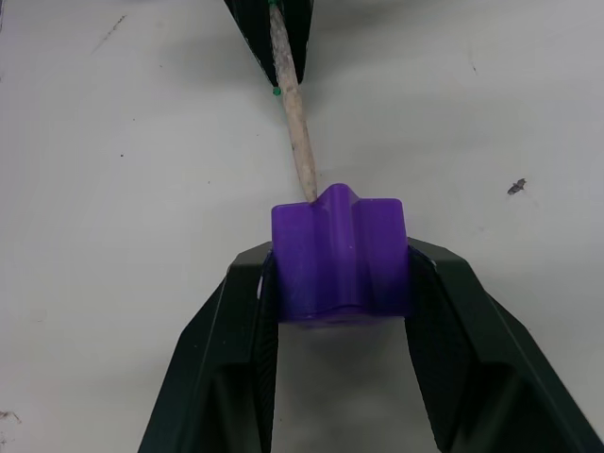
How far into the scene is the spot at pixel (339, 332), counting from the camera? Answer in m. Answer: approximately 0.096 metres
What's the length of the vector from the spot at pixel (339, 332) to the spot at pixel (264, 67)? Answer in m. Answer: approximately 0.078 metres
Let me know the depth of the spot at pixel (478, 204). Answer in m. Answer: approximately 0.111 metres
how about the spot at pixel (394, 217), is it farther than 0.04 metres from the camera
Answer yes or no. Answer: yes
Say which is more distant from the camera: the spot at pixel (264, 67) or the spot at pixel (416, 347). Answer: the spot at pixel (264, 67)
